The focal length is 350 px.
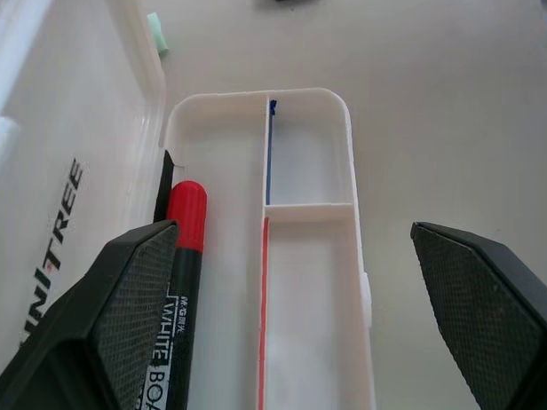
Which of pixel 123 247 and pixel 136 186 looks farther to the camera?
pixel 136 186

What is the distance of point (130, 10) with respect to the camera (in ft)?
0.514

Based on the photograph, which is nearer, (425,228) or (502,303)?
(502,303)

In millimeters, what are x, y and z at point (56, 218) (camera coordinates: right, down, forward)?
(-69, 4, 110)

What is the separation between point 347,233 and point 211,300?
0.228 ft

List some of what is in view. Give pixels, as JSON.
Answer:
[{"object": "red marker", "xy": [180, 258]}]

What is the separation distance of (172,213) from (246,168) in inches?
1.81

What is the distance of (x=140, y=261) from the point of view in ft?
0.239

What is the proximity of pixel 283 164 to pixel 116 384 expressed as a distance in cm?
13.7

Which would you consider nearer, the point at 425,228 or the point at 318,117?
the point at 425,228

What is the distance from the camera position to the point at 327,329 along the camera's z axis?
0.147 metres

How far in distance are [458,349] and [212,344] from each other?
0.343 feet

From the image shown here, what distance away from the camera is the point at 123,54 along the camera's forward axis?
0.158m

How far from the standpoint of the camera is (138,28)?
16.4cm

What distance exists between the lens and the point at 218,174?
0.614ft

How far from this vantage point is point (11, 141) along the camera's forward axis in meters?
0.085

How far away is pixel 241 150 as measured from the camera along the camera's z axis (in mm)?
191

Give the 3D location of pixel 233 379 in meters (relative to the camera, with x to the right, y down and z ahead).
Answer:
(-0.016, 0.073, 0.145)
